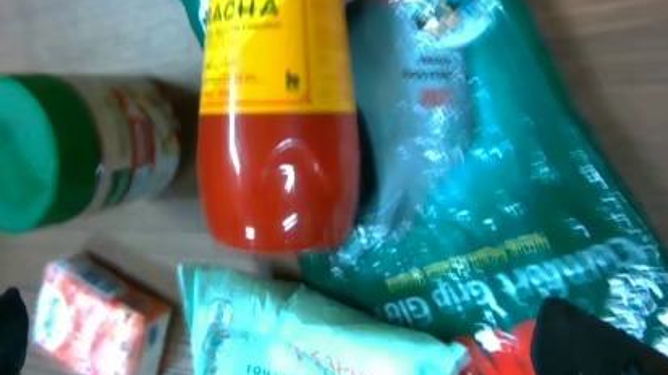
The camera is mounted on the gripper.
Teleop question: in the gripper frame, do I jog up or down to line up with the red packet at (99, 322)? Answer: Down.
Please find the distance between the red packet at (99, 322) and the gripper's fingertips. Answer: Roughly 20.6 cm.
